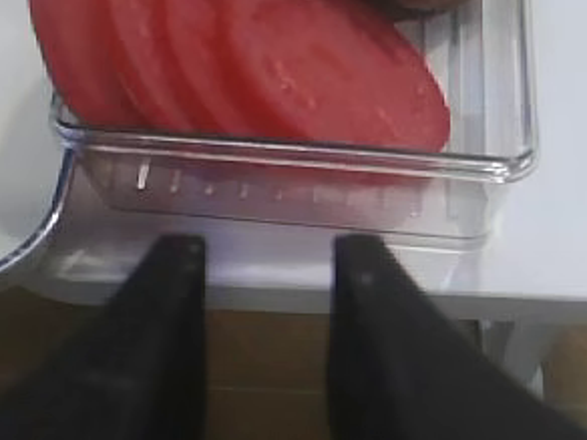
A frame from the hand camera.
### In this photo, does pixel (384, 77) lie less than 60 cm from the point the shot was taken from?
yes

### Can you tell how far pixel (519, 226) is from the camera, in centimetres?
30

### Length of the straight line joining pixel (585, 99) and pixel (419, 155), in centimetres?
10

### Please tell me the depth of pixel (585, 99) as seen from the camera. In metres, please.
0.33

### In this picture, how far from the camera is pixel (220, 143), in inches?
10

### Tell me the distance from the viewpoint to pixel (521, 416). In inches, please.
3

